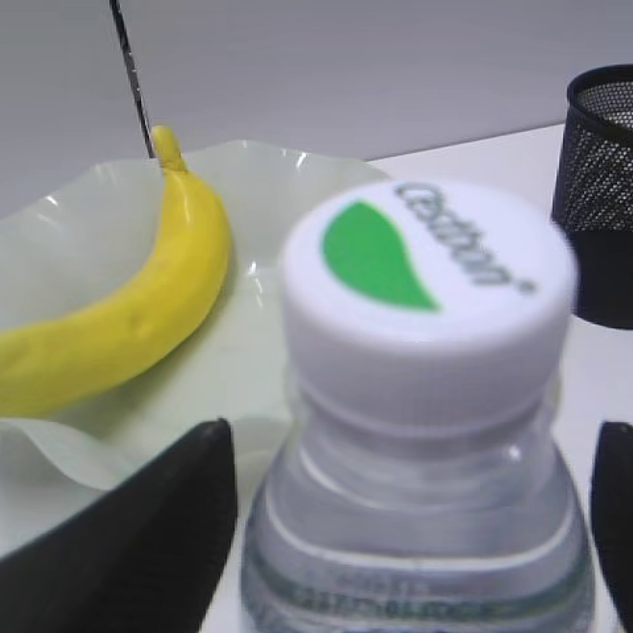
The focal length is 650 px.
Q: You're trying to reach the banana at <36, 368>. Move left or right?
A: left
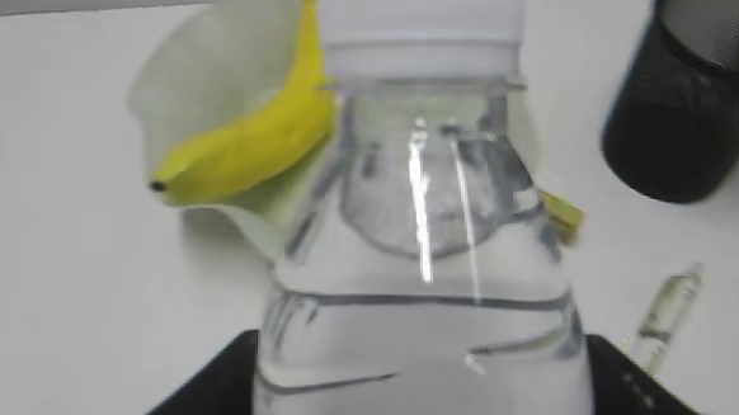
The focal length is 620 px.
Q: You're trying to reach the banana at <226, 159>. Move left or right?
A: left
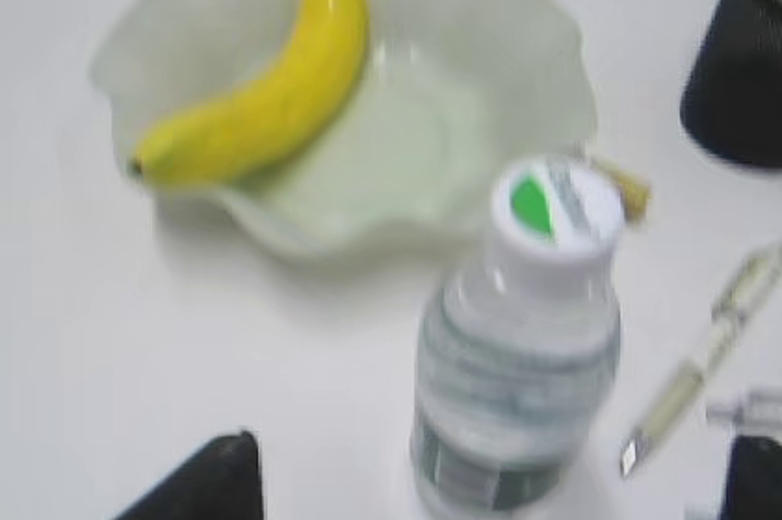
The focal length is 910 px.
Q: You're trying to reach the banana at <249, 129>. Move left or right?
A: left
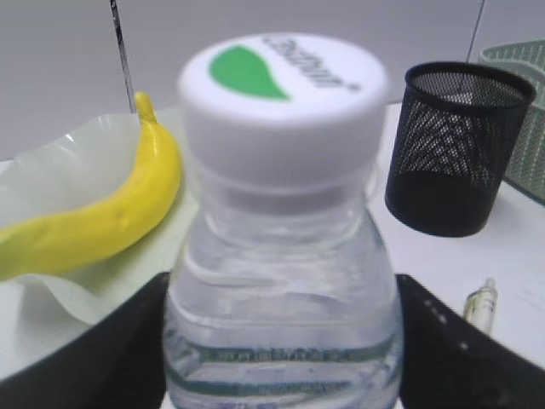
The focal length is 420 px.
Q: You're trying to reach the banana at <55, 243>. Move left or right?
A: left
